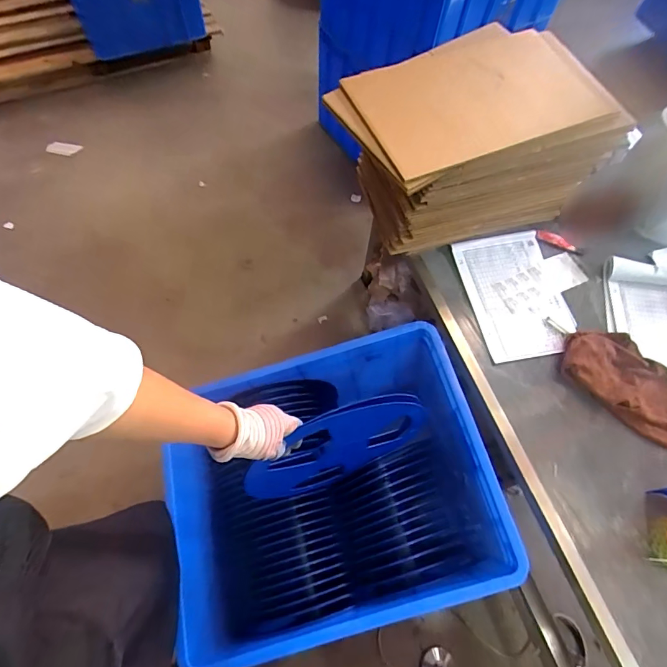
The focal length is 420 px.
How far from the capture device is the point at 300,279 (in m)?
1.49

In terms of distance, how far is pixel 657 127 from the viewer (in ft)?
3.13

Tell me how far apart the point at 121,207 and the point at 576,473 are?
5.720 feet

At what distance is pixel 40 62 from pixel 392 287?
1.85 meters

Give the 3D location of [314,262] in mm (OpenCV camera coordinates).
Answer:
(-70, -264, 1565)

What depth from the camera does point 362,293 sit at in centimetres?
142.8

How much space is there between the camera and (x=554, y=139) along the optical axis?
2.427 feet

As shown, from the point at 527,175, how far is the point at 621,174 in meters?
0.39

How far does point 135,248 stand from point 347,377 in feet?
3.53

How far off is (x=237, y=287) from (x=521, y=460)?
3.364 ft

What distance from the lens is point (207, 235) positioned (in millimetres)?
1537

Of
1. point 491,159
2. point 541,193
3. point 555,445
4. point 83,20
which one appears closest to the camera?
point 491,159

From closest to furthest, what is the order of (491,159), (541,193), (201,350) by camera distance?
(491,159)
(541,193)
(201,350)

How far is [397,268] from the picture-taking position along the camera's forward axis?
128.0 centimetres

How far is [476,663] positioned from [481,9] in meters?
1.61

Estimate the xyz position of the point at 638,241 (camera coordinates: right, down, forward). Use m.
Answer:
(0.710, -0.214, 0.984)

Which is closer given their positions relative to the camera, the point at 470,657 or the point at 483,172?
the point at 483,172

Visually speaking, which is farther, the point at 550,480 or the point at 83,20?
the point at 83,20

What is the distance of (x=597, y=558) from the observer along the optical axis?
72.9cm

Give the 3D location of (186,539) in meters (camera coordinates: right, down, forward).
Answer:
(-0.273, 0.383, 0.785)

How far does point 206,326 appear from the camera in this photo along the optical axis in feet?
4.66

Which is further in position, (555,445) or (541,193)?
(541,193)

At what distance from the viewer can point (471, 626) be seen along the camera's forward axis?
106.7cm
